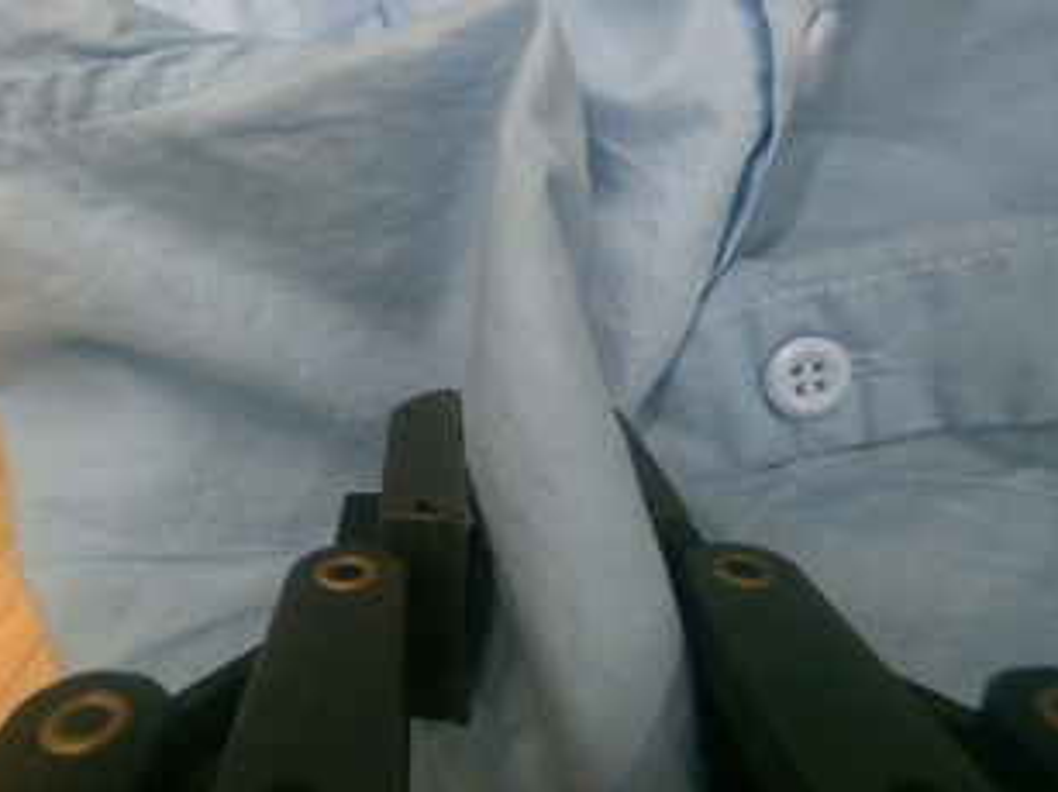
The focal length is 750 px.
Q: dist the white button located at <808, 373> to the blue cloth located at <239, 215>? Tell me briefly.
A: Estimated: 87 mm.
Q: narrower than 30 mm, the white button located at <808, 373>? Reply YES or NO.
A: YES
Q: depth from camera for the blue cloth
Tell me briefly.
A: Approximately 116 mm.
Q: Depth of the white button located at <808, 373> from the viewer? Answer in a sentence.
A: The white button located at <808, 373> sits about 105 mm away.
